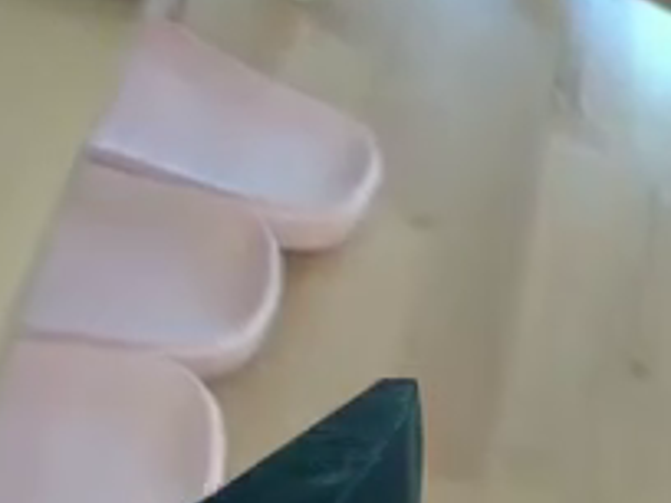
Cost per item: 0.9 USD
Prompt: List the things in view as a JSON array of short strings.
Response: ["pink round-ended object", "pink round-ended object", "pink round-ended object", "dark gripper finger", "pale wooden surface"]

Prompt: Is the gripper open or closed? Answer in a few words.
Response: Can't tell from this view

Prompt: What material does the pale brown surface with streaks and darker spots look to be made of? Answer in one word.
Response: Wood

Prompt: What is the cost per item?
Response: The cost per item is 0.9 USD.

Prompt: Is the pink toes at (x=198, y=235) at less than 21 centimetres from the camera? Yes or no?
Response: no

